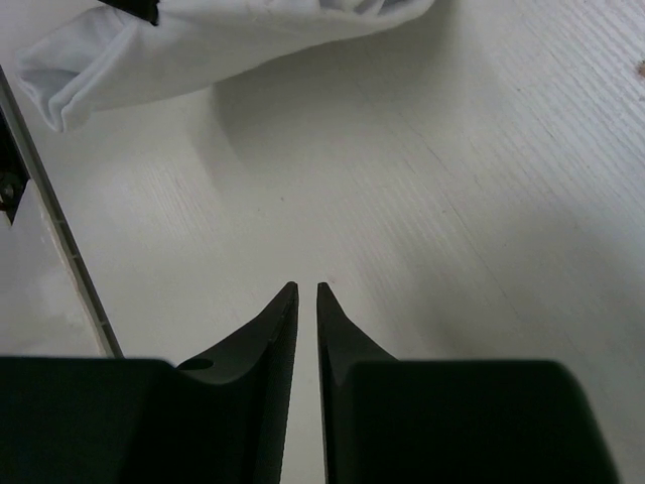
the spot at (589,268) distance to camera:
17.2 centimeters.
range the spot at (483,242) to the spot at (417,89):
8.6 centimeters.
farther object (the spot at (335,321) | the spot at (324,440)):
The spot at (324,440).
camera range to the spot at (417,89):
20.6 centimeters.
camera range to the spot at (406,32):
20.5 centimeters.
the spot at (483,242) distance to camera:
19.7 centimeters.
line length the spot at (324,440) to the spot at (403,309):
12.1 centimeters.
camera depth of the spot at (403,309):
22.7 centimeters.
